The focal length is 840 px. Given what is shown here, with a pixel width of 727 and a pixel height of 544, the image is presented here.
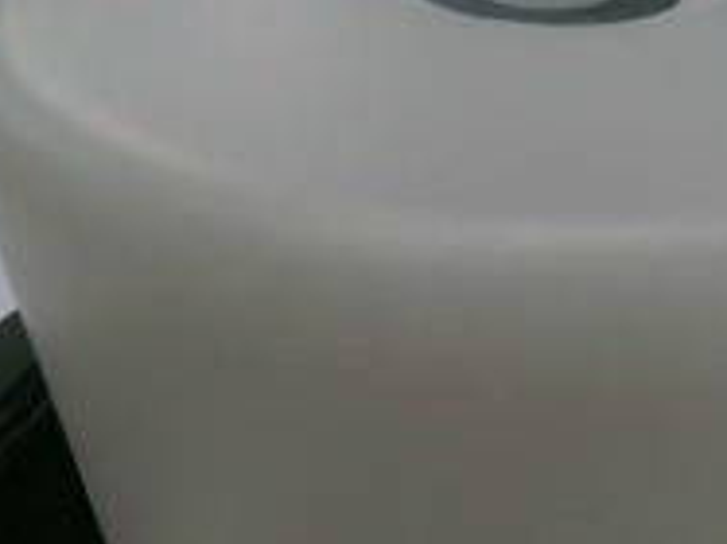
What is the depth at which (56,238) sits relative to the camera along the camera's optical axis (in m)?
0.051

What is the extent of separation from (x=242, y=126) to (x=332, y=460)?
0.020 metres

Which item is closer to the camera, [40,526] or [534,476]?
[534,476]

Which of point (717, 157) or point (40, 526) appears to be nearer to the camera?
point (717, 157)

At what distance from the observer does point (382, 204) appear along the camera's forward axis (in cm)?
4.4

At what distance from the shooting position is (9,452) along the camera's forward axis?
72 mm

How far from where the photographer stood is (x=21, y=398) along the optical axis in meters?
0.076

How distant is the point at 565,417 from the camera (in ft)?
0.142

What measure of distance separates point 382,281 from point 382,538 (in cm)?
1.6

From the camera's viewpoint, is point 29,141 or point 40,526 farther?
point 40,526

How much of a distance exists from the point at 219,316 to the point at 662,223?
0.078 ft

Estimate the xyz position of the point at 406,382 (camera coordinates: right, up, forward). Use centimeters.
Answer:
(0.2, -0.6, 4.4)

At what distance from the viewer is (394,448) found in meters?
0.045

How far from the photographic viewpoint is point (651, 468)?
0.044 m

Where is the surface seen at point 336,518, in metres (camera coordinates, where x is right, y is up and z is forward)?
(-0.002, -0.014, 0.049)

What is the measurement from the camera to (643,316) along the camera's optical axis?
0.136ft
